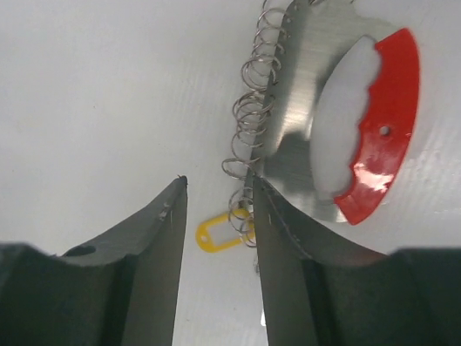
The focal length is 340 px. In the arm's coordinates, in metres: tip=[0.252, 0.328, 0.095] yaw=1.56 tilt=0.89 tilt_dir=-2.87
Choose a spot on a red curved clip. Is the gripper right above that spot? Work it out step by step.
Red curved clip: at (387, 124)
Where the gripper would land: (259, 167)
Error right in the picture ≈ 0.076 m
Error up in the picture ≈ 0.028 m
Picture right, in the arm's axes = (cos(yaw), sin(yaw)) = (cos(1.56), sin(1.56)) = (0.011, 1.000)
Picture up, in the arm's axes = (-sin(yaw), cos(yaw)) = (-1.000, 0.011)
Move = error right · picture right + error up · picture up = 0.076 · (0.011, 1.000) + 0.028 · (-1.000, 0.011) = (-0.027, 0.076) m
Goal = tip + move = (0.252, 0.328) + (-0.027, 0.076) = (0.225, 0.404) m
Length of the move = √((-0.027)² + 0.076²) = 0.081 m
Lined up (within 0.02 m)? 0.081 ≥ 0.02, so no
